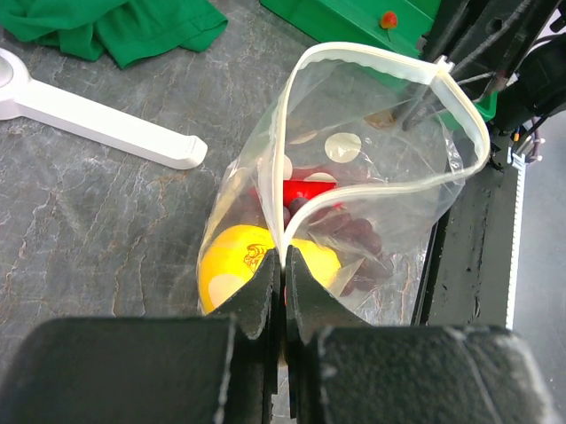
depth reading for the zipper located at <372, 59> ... 17.5 cm
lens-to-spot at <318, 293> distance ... 10.0 cm
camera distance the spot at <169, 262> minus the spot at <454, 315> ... -9.4 cm
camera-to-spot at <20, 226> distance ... 28.5 cm
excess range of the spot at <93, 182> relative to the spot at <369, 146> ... 9.7 cm
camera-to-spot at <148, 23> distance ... 37.2 cm
